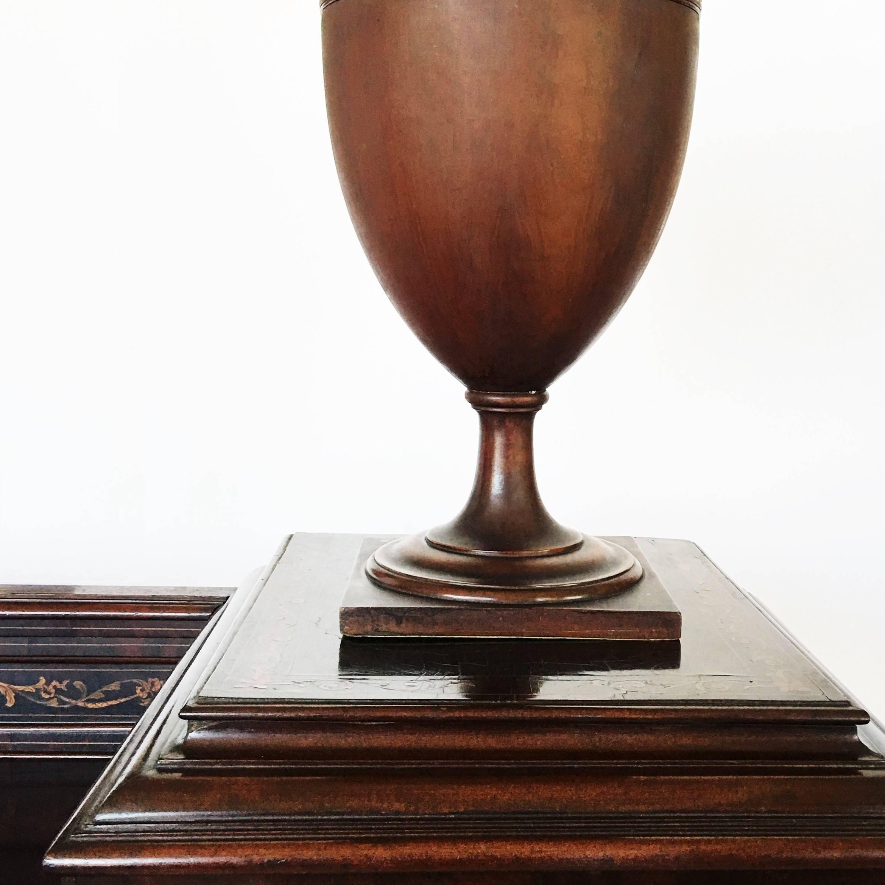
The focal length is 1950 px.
### Estimate depth: the urn foot @ (504,531).
a. 0.67 m
b. 0.32 m
c. 2.98 m
d. 1.42 m
d

### Compute the depth of the wooden urn in camera coordinates.
a. 0.79 m
b. 1.29 m
c. 2.10 m
b

### How far away does the spot at pixel (604,221) sit from the point where this was shot?
a. 2.68 m
b. 1.33 m
b

### How much more distant than the spot at pixel (685,736) is the spot at pixel (137,663)?
a. 0.80 m
b. 0.54 m
b

### So how far away from us is the spot at pixel (829,750) in this picture?
a. 0.82 m
b. 1.23 m
b

